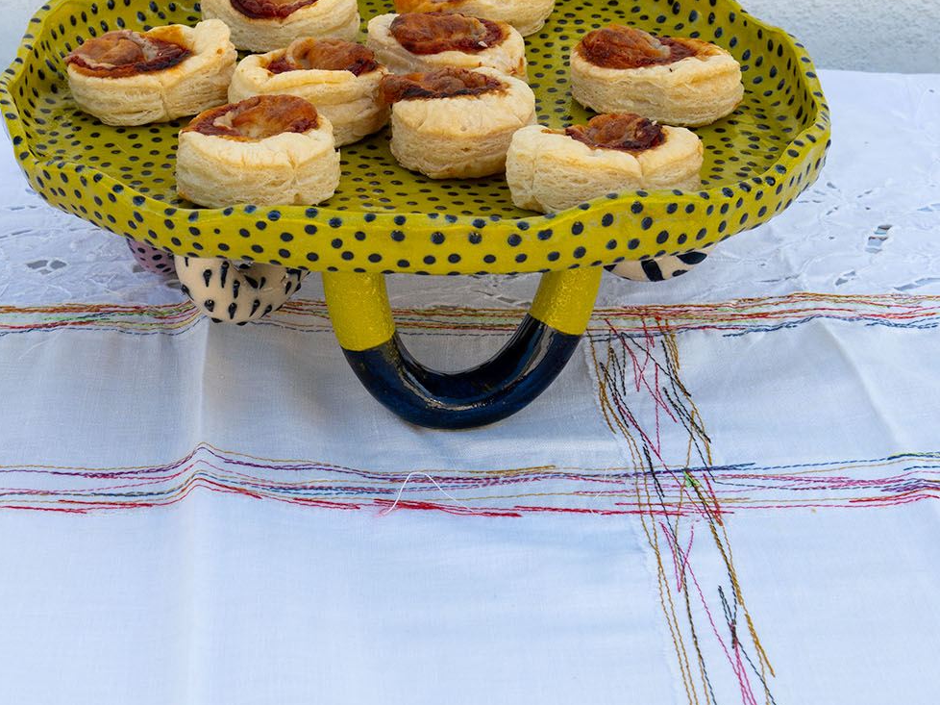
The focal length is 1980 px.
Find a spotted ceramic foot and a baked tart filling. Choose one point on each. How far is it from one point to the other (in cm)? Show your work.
Spotted ceramic foot: at (236, 288), depth ≈ 74.6 cm
Baked tart filling: at (257, 118), depth ≈ 72.5 cm
Difference in the image plane ≈ 6.4 cm
Depth difference = 74.6 - 72.5 = 2.1 cm
Total distance = √(difference in the image plane² + depth difference²) = √(6.4² + 2.1²) = 6.7 cm
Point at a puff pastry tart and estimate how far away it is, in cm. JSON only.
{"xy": [599, 160], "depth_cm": 69.2}
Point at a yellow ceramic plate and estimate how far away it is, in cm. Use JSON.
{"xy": [387, 190], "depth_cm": 72.0}
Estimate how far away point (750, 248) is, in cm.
88.5
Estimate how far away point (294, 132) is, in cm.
70.8
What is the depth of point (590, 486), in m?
0.712
